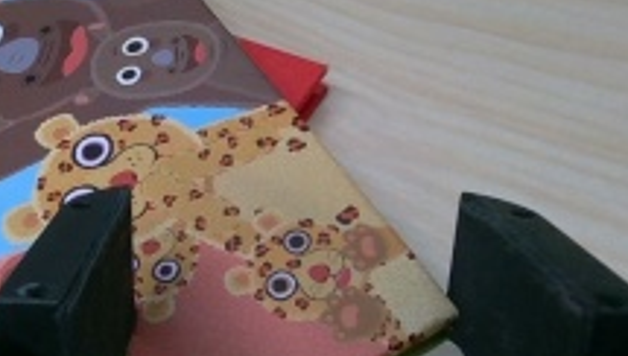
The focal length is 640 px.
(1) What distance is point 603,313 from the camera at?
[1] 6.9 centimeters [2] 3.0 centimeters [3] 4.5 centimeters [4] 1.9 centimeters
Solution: 1
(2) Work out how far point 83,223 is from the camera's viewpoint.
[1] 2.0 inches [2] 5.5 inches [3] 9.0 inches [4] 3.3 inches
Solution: 4
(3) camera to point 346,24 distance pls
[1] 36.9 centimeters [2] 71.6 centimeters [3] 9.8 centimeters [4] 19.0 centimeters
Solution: 4
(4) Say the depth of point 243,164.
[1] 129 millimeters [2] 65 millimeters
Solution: 1
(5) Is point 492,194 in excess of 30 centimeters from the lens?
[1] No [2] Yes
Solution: 1
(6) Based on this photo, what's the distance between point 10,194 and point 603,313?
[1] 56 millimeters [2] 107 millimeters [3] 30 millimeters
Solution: 2
